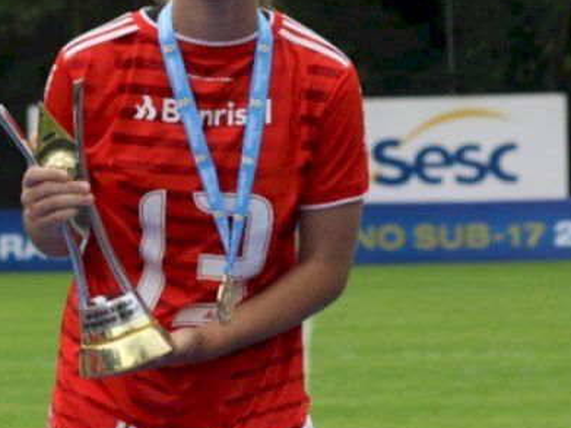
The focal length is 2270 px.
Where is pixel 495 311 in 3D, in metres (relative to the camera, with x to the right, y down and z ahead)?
(2.00, 0.93, 21.67)

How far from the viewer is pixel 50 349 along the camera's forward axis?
18.4m

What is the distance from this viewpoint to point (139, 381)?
14.7ft

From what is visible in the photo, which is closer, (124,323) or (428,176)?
(124,323)

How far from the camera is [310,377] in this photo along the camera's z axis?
52.2ft

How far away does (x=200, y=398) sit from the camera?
4.50m

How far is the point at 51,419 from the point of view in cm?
470

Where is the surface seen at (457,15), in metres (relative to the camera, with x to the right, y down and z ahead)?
(3.07, -3.54, 40.44)

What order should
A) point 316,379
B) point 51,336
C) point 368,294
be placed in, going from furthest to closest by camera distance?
point 368,294, point 51,336, point 316,379

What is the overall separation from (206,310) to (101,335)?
10.0 inches

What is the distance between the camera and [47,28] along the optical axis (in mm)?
40137

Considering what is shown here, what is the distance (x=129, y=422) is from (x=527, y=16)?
3690cm

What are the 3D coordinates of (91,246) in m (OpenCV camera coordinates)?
(-0.38, 0.06, 4.46)

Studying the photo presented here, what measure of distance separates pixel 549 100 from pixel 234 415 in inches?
1107

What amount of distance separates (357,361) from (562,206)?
14321 millimetres

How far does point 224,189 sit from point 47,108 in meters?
0.39

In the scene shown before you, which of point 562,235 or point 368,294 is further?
point 562,235

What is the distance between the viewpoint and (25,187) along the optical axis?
4279 millimetres

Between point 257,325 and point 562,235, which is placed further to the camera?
point 562,235

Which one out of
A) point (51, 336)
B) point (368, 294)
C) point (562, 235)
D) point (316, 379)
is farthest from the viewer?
point (562, 235)

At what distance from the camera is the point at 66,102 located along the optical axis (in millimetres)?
4456

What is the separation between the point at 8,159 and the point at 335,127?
113 feet

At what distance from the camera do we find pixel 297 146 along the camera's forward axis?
449 cm
